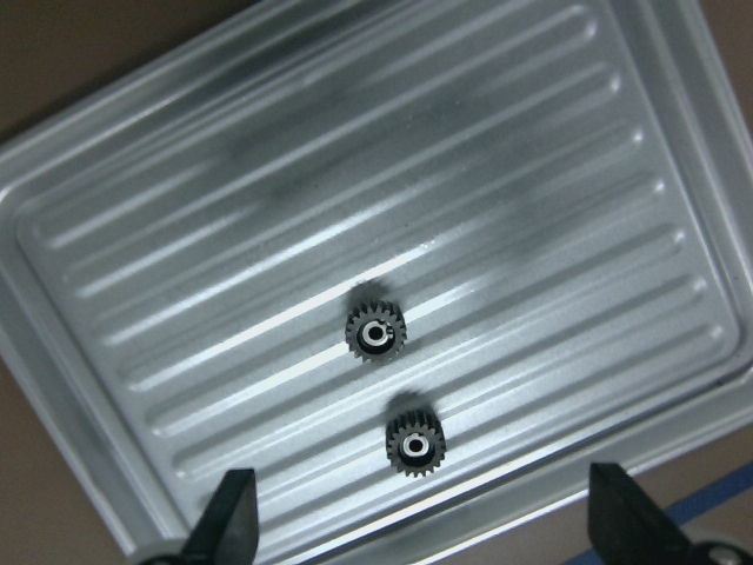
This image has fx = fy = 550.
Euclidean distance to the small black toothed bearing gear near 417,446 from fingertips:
4.4 centimeters
